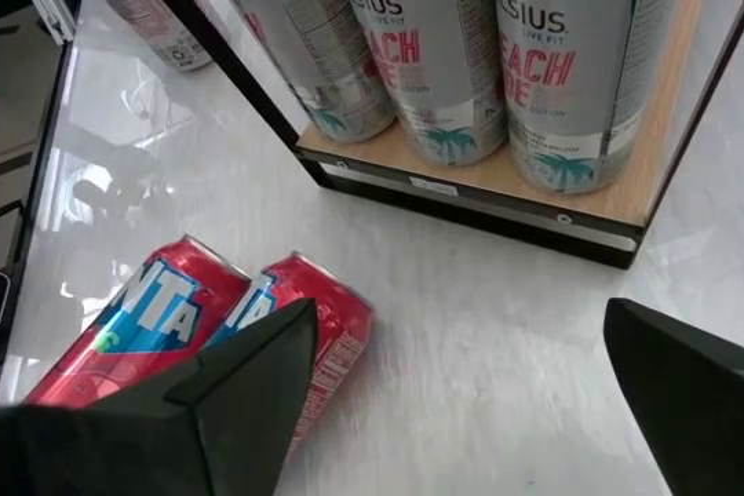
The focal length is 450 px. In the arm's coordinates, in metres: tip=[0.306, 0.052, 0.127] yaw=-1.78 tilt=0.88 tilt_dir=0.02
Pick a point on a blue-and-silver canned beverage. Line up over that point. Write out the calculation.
Blue-and-silver canned beverage: at (583, 46)
Where the gripper would land: (518, 402)
Error right in the picture ~ 0.040 m
Error up in the picture ~ 0.081 m
Picture right, in the arm's axes = (cos(yaw), sin(yaw)) = (cos(-1.78), sin(-1.78)) = (-0.208, -0.978)
Picture up, in the arm's axes = (-sin(yaw), cos(yaw)) = (0.978, -0.208)
Move = error right * picture right + error up * picture up = 0.040 * (-0.208, -0.978) + 0.081 * (0.978, -0.208) = (0.071, -0.056) m
Target = tip + move = (0.306, 0.052) + (0.071, -0.056) = (0.377, -0.004) m
Length of the move = sqrt(0.071**2 + (-0.056)**2) = 0.090 m
Already lined up (within 0.02 m)? 0.090 >= 0.02, so no
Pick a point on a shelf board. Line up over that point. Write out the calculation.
Shelf board: at (620, 204)
Where the gripper would land: (518, 402)
Error right in the picture ~ 0.058 m
Error up in the picture ~ 0.078 m
Picture right, in the arm's axes = (cos(yaw), sin(yaw)) = (cos(-1.78), sin(-1.78)) = (-0.208, -0.978)
Picture up, in the arm's axes = (-sin(yaw), cos(yaw)) = (0.978, -0.208)
Move = error right * picture right + error up * picture up = 0.058 * (-0.208, -0.978) + 0.078 * (0.978, -0.208) = (0.064, -0.073) m
Target = tip + move = (0.306, 0.052) + (0.064, -0.073) = (0.370, -0.021) m
Length of the move = sqrt(0.064**2 + (-0.073)**2) = 0.097 m
Already lined up (within 0.02 m)? 0.097 >= 0.02, so no
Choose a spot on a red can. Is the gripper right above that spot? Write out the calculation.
Red can: at (160, 318)
Where the gripper would land: (518, 402)
Error right in the picture ~ -0.160 m
Error up in the picture ~ 0.033 m
Picture right, in the arm's axes = (cos(yaw), sin(yaw)) = (cos(-1.78), sin(-1.78)) = (-0.208, -0.978)
Picture up, in the arm's axes = (-sin(yaw), cos(yaw)) = (0.978, -0.208)
Move = error right * picture right + error up * picture up = -0.160 * (-0.208, -0.978) + 0.033 * (0.978, -0.208) = (0.066, 0.150) m
Target = tip + move = (0.306, 0.052) + (0.066, 0.150) = (0.372, 0.202) m
Length of the move = sqrt(0.066**2 + 0.150**2) = 0.164 m
Lined up (within 0.02 m)? 0.164 >= 0.02, so no
